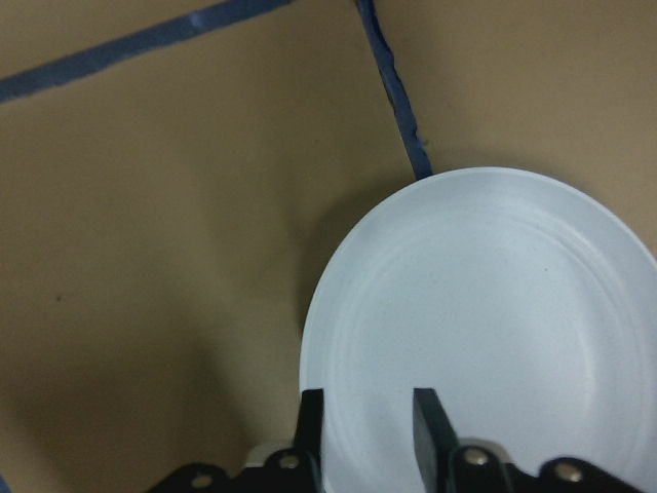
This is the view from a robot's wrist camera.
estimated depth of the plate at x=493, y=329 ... 0.273 m
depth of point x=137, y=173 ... 0.228 m
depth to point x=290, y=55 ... 0.239 m
